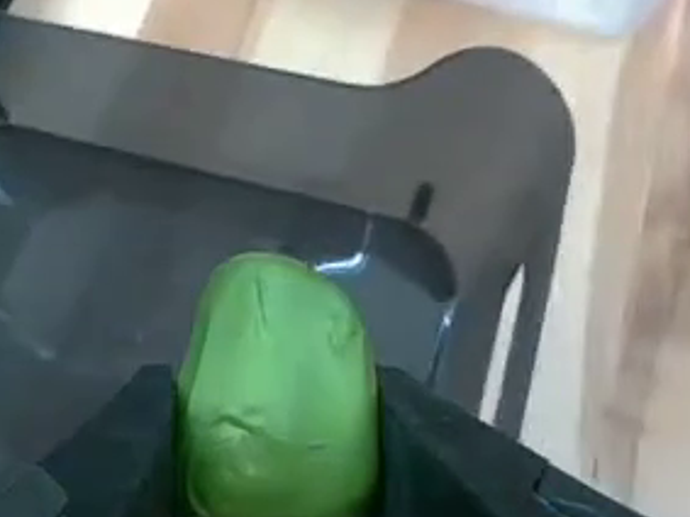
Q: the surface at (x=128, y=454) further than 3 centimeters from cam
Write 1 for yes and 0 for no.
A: 1
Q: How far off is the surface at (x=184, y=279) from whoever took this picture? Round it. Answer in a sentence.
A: The photo places the surface at (x=184, y=279) at a depth of 24 centimeters.
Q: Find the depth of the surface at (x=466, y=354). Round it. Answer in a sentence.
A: The depth of the surface at (x=466, y=354) is 23 centimeters.
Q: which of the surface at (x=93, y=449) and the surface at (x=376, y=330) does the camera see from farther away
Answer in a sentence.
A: Between the surface at (x=376, y=330) and the surface at (x=93, y=449), the one that lies farther from the camera is the surface at (x=376, y=330).
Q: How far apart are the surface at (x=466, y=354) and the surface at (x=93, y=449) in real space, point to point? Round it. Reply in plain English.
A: Straight-line distance, the surface at (x=466, y=354) to the surface at (x=93, y=449): 17 centimeters.
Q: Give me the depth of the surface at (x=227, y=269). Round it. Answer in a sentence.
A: From where the picture was taken, the surface at (x=227, y=269) is about 10 centimeters away.
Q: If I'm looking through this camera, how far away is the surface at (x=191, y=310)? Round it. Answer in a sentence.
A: In camera coordinates, the surface at (x=191, y=310) has a depth of 24 centimeters.
